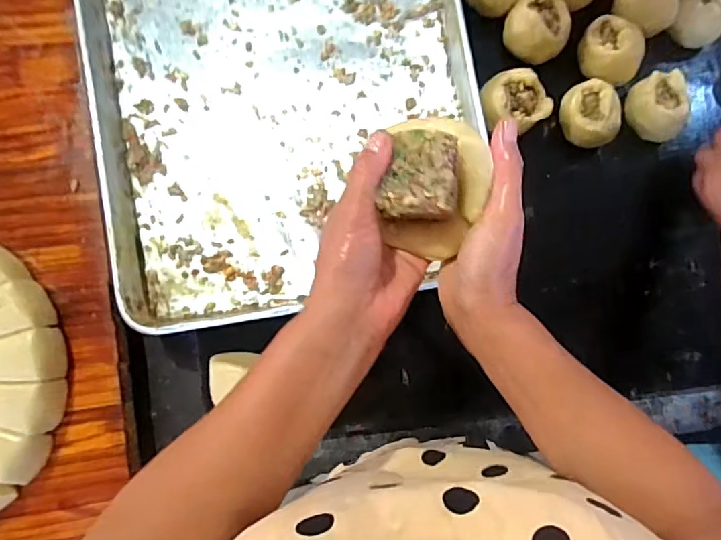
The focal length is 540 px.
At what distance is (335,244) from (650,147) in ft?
1.62

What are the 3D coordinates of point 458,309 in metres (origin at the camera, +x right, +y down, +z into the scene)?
(0.067, 0.027, 0.352)

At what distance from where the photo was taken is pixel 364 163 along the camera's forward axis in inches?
13.61

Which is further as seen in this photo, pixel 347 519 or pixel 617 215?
pixel 617 215

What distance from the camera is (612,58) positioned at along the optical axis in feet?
2.01

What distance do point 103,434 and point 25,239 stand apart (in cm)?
21.5

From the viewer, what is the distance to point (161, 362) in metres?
0.65

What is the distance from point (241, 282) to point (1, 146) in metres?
0.27

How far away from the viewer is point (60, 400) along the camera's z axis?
581 millimetres

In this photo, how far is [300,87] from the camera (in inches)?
26.09

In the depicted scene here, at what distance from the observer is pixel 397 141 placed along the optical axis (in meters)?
0.35

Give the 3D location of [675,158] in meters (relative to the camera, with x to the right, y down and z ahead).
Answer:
(0.392, -0.139, 0.629)

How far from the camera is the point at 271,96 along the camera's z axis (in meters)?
0.66

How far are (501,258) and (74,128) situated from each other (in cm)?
50.4

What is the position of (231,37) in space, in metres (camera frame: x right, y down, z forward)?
(-0.141, -0.267, 0.676)

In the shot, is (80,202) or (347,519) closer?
(347,519)

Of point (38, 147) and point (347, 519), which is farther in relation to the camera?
point (38, 147)

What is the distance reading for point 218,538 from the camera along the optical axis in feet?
1.01

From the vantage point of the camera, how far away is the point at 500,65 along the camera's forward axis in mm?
687

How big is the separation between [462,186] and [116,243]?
1.246 ft

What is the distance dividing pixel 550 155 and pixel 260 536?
545 millimetres
